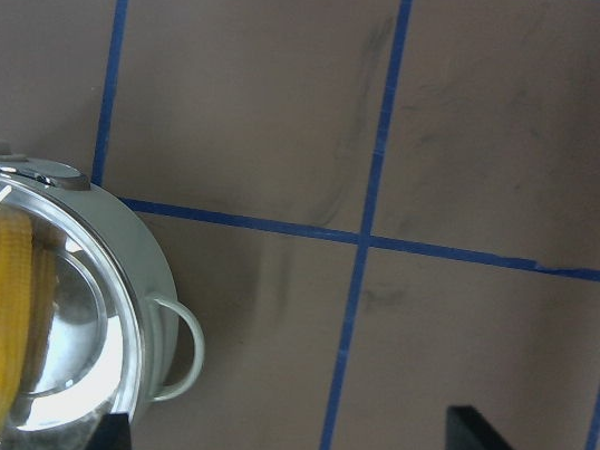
- Along the approach axis only, how far from the fingertips to the pot seen at (144, 286) (centimetres)?
- 19.7 cm
- Is the pot seen at (144, 286) on the gripper's right or left side?
- left
